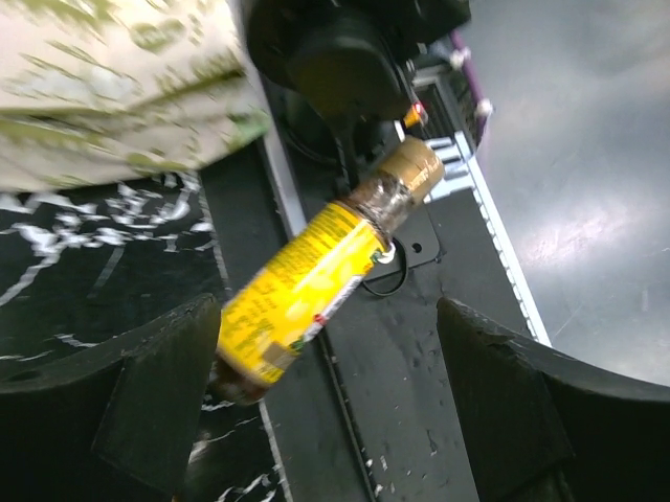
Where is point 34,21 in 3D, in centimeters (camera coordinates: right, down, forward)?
(-15.6, -12.1, 20.9)

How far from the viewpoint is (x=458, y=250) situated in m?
0.248

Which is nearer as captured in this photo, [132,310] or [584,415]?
[584,415]

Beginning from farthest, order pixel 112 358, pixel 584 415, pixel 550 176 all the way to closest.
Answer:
pixel 550 176 → pixel 112 358 → pixel 584 415

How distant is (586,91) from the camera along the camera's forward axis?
292 mm

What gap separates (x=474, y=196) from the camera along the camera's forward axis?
260 millimetres

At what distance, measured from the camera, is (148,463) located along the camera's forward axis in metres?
0.092

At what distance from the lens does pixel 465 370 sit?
12.2 centimetres

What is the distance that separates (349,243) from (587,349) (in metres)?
0.171

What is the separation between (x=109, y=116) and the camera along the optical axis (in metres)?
0.222

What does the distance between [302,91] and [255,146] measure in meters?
0.127

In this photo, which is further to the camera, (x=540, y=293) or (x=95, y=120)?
(x=540, y=293)

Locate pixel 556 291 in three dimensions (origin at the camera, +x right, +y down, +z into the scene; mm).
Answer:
(137, 23, 253)

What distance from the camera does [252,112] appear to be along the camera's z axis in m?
0.239

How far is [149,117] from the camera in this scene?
0.753 ft

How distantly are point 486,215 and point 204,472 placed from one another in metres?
0.217

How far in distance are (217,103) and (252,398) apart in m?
0.164

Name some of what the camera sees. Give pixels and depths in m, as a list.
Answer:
- yellow-labelled bottle (304,298): 0.182 m
